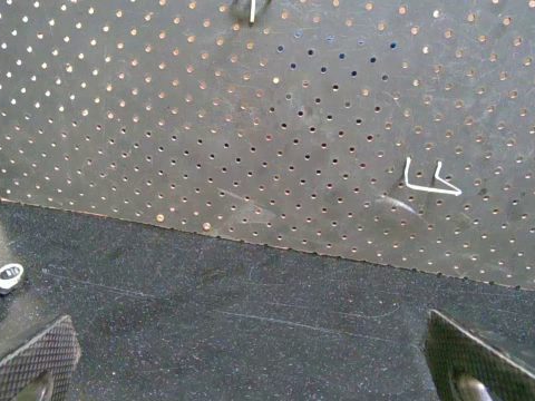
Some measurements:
In image pixel coordinates, with x growing rightward, does the hook at 454,191 have a smaller x value than the wrench at 10,274?
Answer:
No
If you're looking at the hook at 454,191 in the image and want to look at the wrench at 10,274 next, which way do you shift your gaze, right or left?
Answer:
Left
